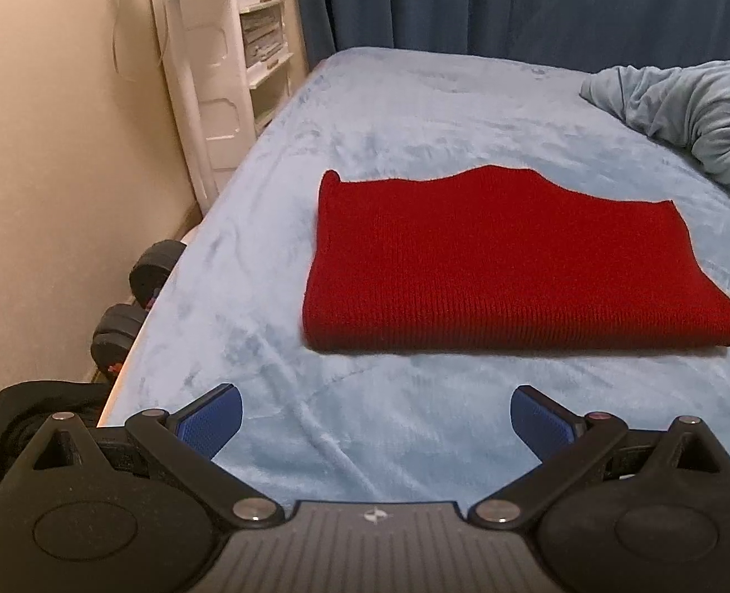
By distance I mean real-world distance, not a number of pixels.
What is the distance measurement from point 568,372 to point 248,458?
295 mm

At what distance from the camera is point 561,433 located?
0.101 metres

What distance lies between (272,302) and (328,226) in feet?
0.338

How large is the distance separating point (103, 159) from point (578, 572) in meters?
1.065

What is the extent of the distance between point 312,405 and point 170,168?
41.80 inches

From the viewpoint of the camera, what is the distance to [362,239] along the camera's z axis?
43.5 cm

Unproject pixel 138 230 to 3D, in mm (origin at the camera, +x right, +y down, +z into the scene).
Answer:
(-607, -174, 987)

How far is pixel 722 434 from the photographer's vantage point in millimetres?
284

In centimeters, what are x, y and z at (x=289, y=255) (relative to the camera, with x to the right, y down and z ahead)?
(-8.9, -4.7, 48.2)

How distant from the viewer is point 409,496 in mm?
281

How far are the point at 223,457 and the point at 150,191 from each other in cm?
97.1

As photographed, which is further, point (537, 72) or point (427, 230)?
point (537, 72)

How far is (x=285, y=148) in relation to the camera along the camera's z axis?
2.290 feet

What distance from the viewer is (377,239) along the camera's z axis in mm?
439

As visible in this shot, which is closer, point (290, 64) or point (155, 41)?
point (155, 41)

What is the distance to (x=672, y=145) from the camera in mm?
807

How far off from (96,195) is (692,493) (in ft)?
3.453

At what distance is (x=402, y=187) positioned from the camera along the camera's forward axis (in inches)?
20.73

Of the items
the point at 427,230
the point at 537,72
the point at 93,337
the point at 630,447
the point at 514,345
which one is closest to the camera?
the point at 630,447

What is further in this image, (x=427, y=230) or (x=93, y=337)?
(x=93, y=337)

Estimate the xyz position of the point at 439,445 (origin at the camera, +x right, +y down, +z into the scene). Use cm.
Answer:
(5.8, 11.7, 31.0)

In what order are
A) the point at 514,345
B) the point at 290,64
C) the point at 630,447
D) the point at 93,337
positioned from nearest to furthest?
1. the point at 630,447
2. the point at 514,345
3. the point at 93,337
4. the point at 290,64

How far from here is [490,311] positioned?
0.358 metres
